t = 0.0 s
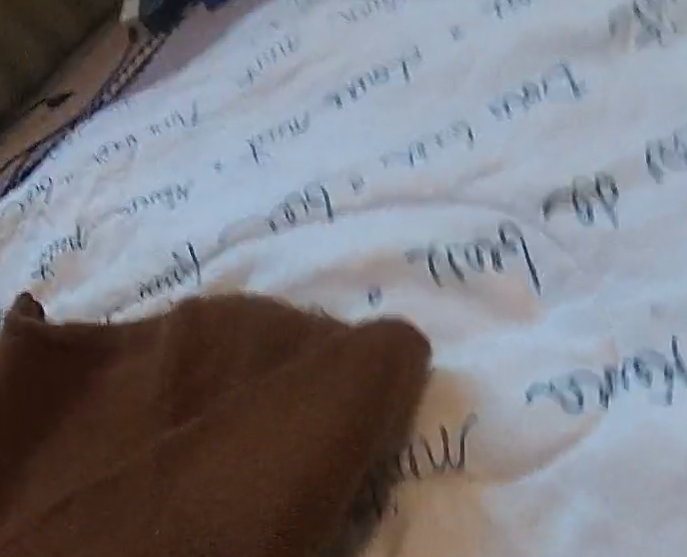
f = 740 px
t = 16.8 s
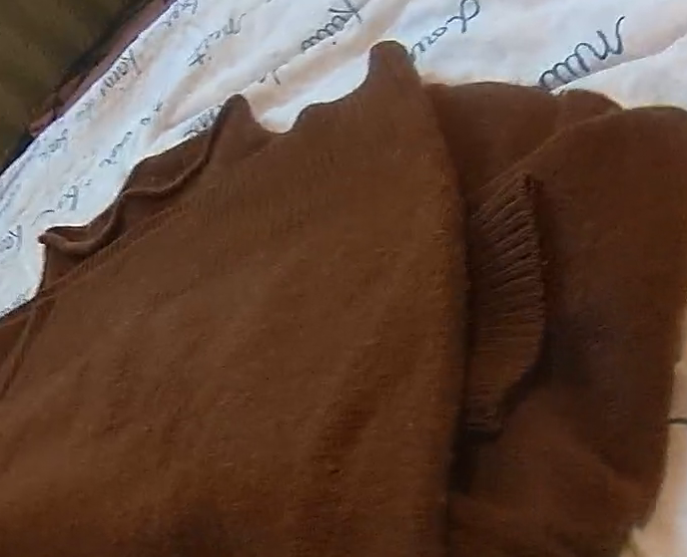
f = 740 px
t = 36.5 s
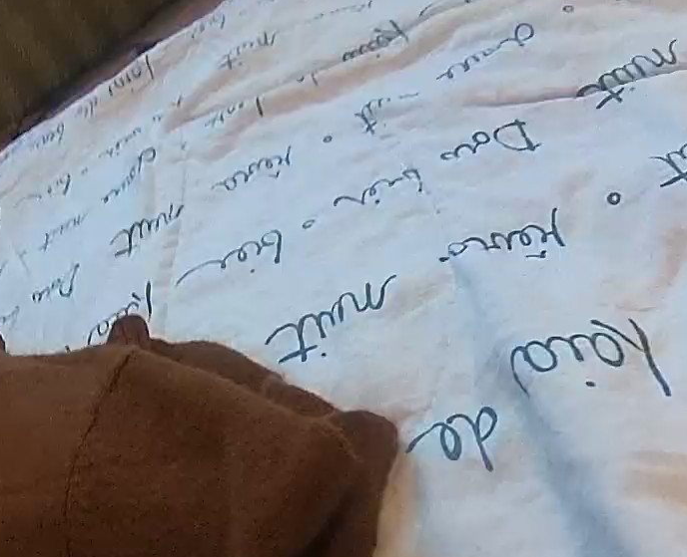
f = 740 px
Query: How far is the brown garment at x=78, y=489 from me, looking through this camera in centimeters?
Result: 14.7 centimeters
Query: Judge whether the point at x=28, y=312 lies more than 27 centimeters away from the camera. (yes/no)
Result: yes
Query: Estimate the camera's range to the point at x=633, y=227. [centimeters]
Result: 18.5 centimeters
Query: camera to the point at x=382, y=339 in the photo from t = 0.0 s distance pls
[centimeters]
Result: 19.4 centimeters
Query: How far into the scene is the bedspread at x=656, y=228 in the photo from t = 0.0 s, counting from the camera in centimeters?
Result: 18.4 centimeters
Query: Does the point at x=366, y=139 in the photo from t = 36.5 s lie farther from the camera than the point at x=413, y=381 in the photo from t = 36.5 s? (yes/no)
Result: yes
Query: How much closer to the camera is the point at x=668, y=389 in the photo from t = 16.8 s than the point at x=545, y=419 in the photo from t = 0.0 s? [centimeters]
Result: 5.3 centimeters
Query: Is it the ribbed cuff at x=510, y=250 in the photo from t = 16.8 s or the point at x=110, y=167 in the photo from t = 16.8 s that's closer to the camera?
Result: the ribbed cuff at x=510, y=250 in the photo from t = 16.8 s
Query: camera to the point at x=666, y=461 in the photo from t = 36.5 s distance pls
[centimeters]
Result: 12.1 centimeters
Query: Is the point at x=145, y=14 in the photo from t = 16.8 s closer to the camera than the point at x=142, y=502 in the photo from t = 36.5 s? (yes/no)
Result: no
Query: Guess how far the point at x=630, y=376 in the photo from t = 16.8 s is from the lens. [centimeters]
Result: 11.5 centimeters
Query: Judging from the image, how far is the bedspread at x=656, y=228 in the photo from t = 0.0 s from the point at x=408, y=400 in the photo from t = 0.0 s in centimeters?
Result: 8.0 centimeters
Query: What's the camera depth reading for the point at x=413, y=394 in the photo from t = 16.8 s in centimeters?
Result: 12.3 centimeters
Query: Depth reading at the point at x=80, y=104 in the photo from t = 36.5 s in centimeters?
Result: 51.2 centimeters
